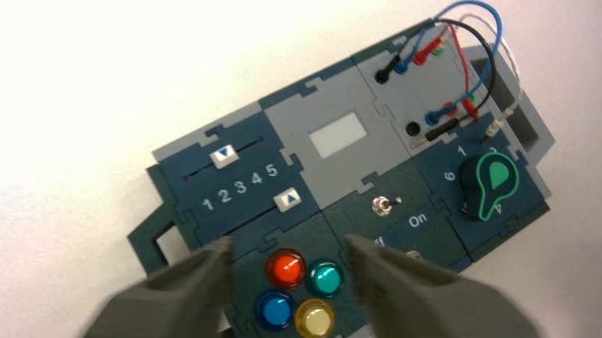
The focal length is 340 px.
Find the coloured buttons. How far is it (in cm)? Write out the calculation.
Position in the image: (286, 270)
Opposite edges: (286, 247), (286, 288)
Apparent size = 288 − 247 = 41 px
Real size ≈ 3.2 cm
Depth = focal length × real size / apparent size = 340 × 3.2 / 41 = 26.5 cm
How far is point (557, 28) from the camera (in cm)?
46.3
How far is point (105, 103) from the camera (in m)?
0.362
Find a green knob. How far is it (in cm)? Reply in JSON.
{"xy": [493, 185], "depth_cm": 29.2}
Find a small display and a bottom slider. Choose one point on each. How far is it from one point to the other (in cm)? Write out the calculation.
Small display: at (343, 136), depth ≈ 30.2 cm
Bottom slider: at (289, 200), depth ≈ 27.2 cm
Offset across the image ≈ 7.5 cm
Depth offset = 30.2 − 27.2 = 3.0 cm
Total distance = √(offset across the image² + depth offset²) = √(7.5² + 3.0²) = 8.1 cm
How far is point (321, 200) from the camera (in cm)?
29.0
